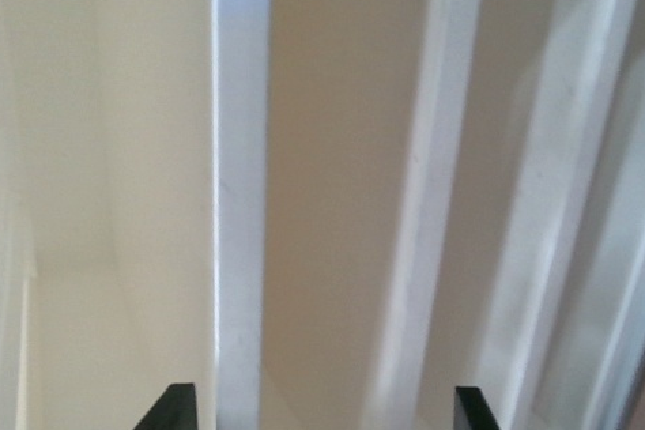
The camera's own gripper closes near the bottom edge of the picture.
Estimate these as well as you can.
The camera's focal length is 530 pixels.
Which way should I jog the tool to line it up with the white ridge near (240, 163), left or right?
Pretty sure it's left.
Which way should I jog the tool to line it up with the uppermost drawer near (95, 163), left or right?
Pretty sure it's left.
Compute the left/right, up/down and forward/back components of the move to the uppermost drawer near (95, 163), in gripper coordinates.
You'd move 19.2 cm left, 8.8 cm up and 25.0 cm forward.
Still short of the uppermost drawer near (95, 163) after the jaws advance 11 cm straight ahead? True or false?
true
